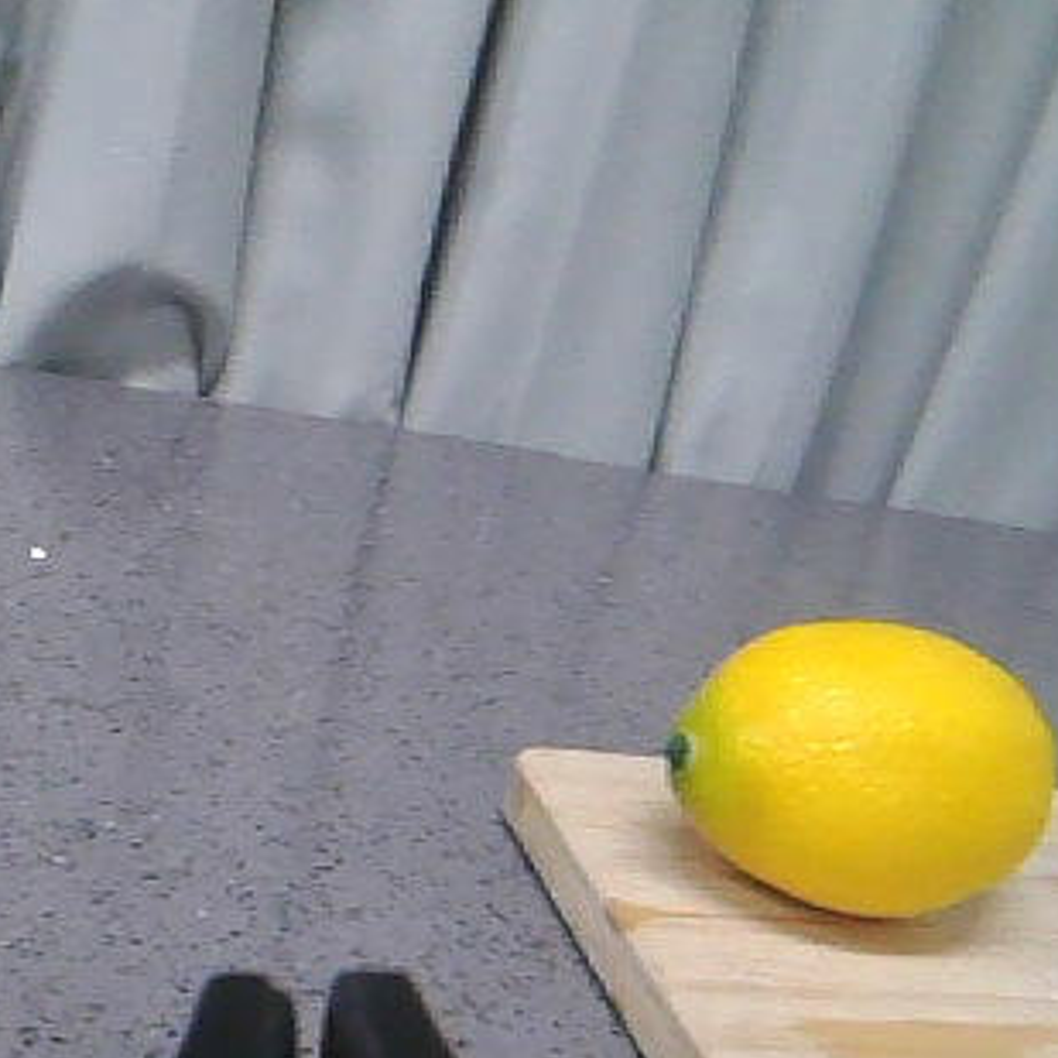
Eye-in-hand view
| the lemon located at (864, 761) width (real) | 82 mm |
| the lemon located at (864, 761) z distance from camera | 352 mm |
